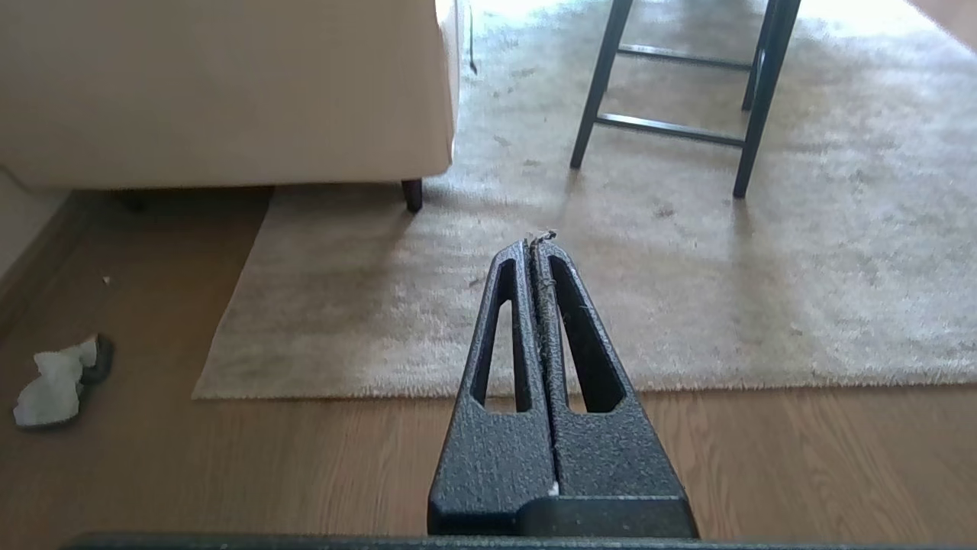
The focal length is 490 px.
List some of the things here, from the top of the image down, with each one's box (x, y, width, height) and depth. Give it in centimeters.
1. beige rug: [194, 0, 783, 398], 96.0 cm
2. beige sofa: [0, 0, 463, 210], 79.4 cm
3. black metal stool: [570, 0, 231, 199], 97.7 cm
4. white crumpled cloth: [13, 338, 84, 89], 77.6 cm

